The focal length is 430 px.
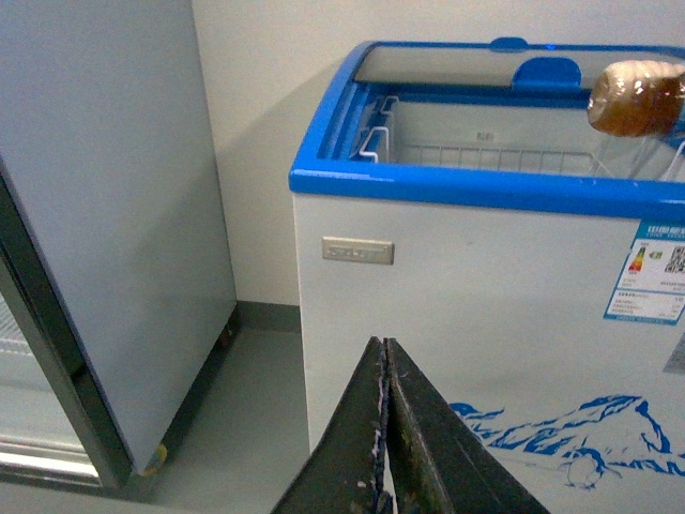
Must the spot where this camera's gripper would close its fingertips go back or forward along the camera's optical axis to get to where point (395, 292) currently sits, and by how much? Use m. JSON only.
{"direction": "forward", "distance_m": 0.330}

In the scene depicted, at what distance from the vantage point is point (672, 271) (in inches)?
14.43

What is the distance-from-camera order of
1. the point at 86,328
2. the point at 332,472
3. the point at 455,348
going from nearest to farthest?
the point at 332,472
the point at 455,348
the point at 86,328

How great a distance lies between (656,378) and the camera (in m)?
0.43

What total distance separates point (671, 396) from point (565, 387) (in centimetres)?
10.2

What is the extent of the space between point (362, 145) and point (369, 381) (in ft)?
1.57

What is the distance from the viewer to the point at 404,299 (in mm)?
434

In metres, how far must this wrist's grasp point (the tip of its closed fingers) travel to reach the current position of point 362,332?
0.37

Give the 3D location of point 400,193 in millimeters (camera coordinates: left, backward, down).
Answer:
(-51, -371, -61)

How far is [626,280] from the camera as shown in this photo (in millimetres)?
378

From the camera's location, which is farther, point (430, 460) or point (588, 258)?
point (588, 258)

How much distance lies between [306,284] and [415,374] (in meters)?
0.36

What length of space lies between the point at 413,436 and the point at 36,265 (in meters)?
0.61

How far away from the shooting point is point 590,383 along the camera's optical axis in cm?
44.7

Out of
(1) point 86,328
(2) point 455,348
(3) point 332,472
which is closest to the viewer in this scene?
(3) point 332,472

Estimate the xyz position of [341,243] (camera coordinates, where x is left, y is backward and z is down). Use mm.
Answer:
(0, -412, -19)

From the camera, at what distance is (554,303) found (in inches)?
15.90

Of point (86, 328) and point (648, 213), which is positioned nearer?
point (648, 213)

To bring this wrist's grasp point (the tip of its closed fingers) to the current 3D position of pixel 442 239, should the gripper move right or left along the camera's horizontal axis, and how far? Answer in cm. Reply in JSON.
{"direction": "right", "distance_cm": 8.3}

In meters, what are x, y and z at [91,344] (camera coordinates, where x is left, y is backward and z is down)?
(0.381, -0.644, 0.123)

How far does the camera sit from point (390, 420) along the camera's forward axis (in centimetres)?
8.3

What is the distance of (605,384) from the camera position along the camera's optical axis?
44.4 centimetres

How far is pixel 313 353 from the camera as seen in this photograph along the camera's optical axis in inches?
19.60

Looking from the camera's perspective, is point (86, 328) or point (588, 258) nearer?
point (588, 258)

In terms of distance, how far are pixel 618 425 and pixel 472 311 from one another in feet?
0.74

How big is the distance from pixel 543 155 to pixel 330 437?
35.31 inches

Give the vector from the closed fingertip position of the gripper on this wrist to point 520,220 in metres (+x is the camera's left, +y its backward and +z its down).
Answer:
(-0.145, -0.266, -0.058)
